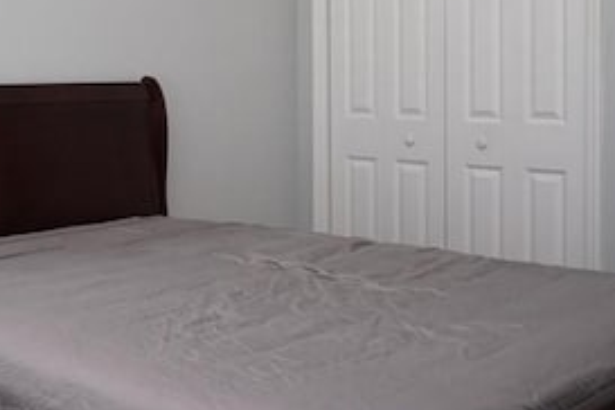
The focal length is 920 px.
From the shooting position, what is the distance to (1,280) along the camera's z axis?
2.26 m

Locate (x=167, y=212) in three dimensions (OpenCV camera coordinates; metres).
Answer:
(-0.56, 0.03, 3.68)

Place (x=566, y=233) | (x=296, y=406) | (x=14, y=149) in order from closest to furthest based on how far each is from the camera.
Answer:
(x=296, y=406), (x=14, y=149), (x=566, y=233)

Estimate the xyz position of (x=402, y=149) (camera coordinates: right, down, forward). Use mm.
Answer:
(389, -237, 3959)

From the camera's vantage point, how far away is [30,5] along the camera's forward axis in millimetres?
3088

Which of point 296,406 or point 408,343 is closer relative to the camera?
point 296,406

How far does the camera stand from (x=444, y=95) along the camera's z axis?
380 centimetres

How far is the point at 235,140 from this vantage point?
399cm

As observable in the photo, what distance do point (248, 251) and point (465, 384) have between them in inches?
47.9

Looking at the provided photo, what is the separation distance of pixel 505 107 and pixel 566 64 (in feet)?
0.91

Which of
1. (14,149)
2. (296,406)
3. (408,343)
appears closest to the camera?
(296,406)

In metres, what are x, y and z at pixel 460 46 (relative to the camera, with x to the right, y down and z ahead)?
(0.60, -0.63, 3.73)

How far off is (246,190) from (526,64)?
1.28 meters

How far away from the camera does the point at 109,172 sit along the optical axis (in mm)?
3312

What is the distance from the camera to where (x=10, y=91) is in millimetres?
2969

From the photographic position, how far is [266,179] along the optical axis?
164 inches

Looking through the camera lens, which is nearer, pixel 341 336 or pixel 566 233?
pixel 341 336

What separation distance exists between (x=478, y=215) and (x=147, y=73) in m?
1.43

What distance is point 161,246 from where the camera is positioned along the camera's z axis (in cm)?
280

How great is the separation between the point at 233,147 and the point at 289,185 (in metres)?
0.40

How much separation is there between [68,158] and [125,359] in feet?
5.32

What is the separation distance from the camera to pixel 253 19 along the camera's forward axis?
401cm

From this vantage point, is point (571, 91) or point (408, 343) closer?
point (408, 343)
